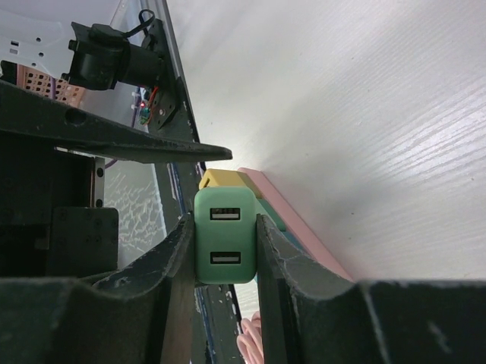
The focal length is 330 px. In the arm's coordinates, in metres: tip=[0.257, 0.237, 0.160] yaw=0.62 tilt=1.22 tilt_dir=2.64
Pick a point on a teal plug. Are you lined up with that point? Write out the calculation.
Teal plug: pixel (225, 202)
Spot straight below the gripper: (382, 220)
Gap right in the picture ≈ 0.012 m (as if seen from straight overhead; perspective puts the point's pixel left of the landing spot)
Gap up in the picture ≈ 0.007 m
Picture right, in the arm's axes = (cos(yaw), sin(yaw)) = (cos(0.62), sin(0.62)) = (0.814, 0.581)
Picture up, in the arm's axes = (-sin(yaw), cos(yaw)) = (-0.581, 0.814)
Move = gap right * picture right + gap up * picture up = 0.012 * (0.814, 0.581) + 0.007 * (-0.581, 0.814) = (0.006, 0.013) m
New position = tip + move = (0.257, 0.237) + (0.006, 0.013) = (0.263, 0.250) m
Distance to move = sqrt(0.006^2 + 0.013^2) = 0.014 m
Lined up (within 0.02 m)? 0.014 < 0.02, so yes
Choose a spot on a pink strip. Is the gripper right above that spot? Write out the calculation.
Pink strip: pixel (297, 227)
Spot straight below the gripper: (382, 220)
Gap right in the picture ≈ -0.069 m
Gap up in the picture ≈ -0.006 m
Picture right, in the arm's axes = (cos(yaw), sin(yaw)) = (cos(0.62), sin(0.62)) = (0.814, 0.581)
Picture up, in the arm's axes = (-sin(yaw), cos(yaw)) = (-0.581, 0.814)
Move = gap right * picture right + gap up * picture up = -0.069 * (0.814, 0.581) + (-0.006) * (-0.581, 0.814) = (-0.053, -0.045) m
New position = tip + move = (0.257, 0.237) + (-0.053, -0.045) = (0.204, 0.192) m
Distance to move = sqrt((-0.053)^2 + (-0.045)^2) = 0.070 m
Lined up (within 0.02 m)? 0.070 >= 0.02, so no
